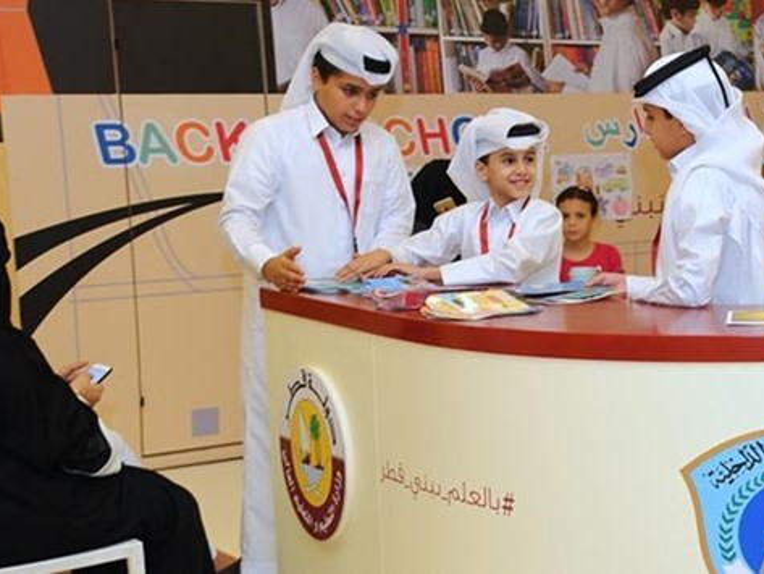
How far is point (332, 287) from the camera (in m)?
3.154
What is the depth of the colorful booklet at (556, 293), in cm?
282.0
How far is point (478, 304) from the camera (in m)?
2.561
